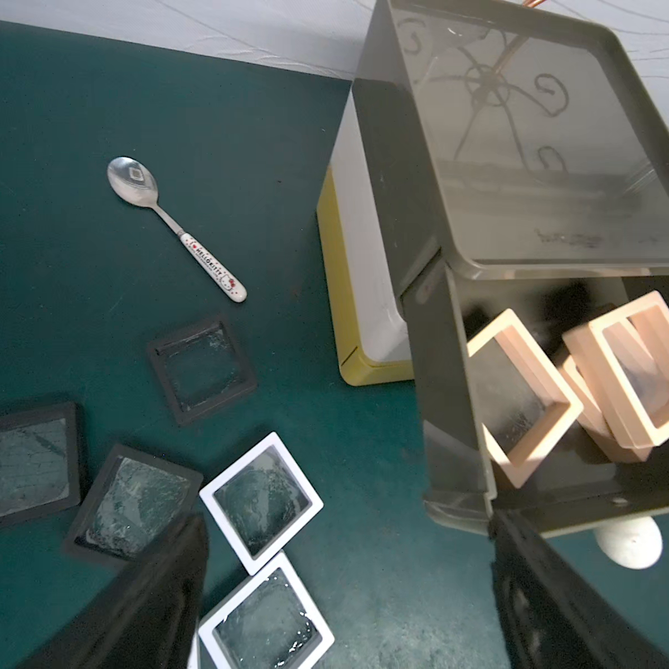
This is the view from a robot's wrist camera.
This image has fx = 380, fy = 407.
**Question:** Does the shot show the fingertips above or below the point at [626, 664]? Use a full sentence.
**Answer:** In the shot, the fingertips are above the point at [626, 664].

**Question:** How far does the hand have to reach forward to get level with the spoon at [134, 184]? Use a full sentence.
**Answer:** Only counting the approach direction, the spoon at [134, 184] is forward of the fingertip plane by 30.6 cm.

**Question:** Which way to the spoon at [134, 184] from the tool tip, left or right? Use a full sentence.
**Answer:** In this image, the spoon at [134, 184] sits on the gripper's left.

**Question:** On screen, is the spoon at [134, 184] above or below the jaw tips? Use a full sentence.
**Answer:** In the picture, the spoon at [134, 184] is above the jaw tips.

